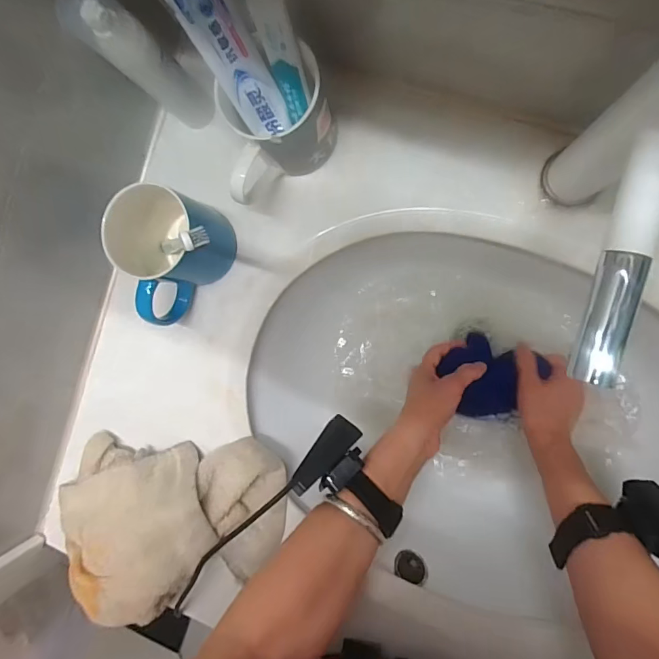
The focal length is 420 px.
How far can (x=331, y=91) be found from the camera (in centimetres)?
39.0

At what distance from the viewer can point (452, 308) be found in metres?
0.53

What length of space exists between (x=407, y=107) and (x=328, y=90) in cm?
8.0

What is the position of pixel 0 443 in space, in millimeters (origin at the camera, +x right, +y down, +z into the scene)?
(-324, 112, 423)

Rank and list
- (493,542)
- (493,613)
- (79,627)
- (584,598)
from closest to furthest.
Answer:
1. (584,598)
2. (493,613)
3. (493,542)
4. (79,627)

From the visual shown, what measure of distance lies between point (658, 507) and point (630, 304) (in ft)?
0.78

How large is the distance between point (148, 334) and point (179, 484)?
0.513ft

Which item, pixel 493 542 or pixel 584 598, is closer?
pixel 584 598

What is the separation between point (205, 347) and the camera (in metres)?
0.45

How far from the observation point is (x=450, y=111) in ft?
1.32

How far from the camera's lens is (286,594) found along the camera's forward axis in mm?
289

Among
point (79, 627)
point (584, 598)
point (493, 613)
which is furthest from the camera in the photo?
point (79, 627)

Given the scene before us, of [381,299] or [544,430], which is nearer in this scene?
[544,430]

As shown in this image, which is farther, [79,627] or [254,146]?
[79,627]

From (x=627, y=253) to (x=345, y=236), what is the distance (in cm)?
23.9

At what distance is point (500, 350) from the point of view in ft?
1.67

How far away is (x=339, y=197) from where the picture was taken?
0.40 m

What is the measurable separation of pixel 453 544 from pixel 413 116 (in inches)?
18.18

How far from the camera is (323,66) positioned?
376 millimetres

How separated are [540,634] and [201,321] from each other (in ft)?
1.47

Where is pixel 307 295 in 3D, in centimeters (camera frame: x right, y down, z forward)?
(-2.6, -4.1, 49.5)

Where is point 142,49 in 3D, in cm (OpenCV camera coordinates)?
(-14.3, -21.4, 31.4)

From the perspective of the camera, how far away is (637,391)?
0.47 metres
